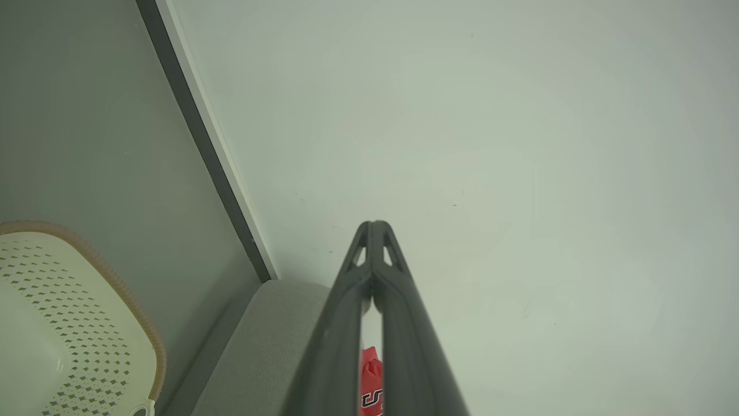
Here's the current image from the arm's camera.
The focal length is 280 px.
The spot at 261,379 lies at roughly 53 centimetres from the camera.
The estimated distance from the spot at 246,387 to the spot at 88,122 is 54 centimetres.
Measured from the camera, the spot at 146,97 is 53 centimetres away.
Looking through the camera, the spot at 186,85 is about 54 centimetres away.
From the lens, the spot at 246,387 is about 53 centimetres away.
